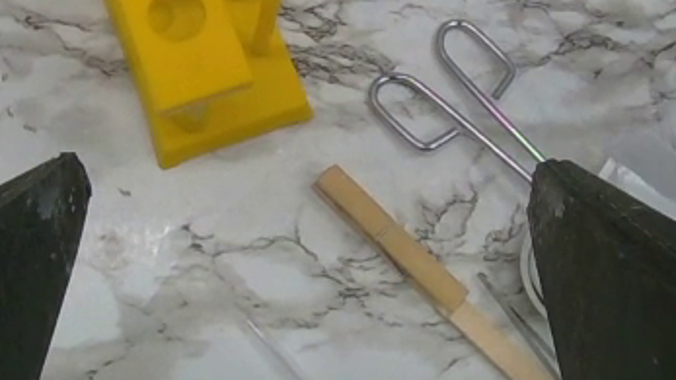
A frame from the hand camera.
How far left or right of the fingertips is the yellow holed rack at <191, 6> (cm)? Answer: Maybe 5.3 centimetres left.
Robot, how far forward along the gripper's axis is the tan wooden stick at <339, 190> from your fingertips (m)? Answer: 0.114 metres along the approach axis.
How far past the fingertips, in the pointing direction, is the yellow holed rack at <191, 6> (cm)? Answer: Approximately 13.5 centimetres.
